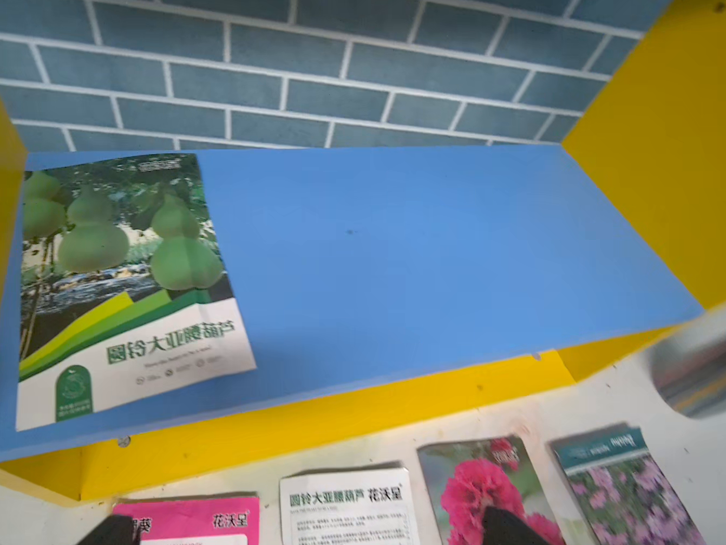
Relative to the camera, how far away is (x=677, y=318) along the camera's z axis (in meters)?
0.321

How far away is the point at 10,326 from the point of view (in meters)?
0.162

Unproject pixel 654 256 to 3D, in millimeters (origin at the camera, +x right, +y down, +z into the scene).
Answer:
(243, -9, 357)

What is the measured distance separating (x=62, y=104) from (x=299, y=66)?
0.239 m

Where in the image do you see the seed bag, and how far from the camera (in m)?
(119,278), 0.192 m

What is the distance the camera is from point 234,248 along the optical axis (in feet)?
0.744

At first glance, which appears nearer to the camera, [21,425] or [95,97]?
[21,425]

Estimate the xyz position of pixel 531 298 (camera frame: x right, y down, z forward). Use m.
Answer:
(0.119, 0.020, 0.285)

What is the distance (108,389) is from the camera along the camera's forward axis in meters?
0.158

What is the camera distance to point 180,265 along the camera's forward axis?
20.6 cm

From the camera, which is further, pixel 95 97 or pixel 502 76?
pixel 502 76

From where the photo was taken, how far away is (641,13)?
1.511 ft

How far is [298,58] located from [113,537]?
40.4 cm

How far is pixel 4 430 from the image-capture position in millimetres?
136

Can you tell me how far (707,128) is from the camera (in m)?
0.331

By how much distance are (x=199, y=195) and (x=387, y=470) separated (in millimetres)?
263

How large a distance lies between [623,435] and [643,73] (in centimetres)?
32.2

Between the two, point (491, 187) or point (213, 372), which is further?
point (491, 187)
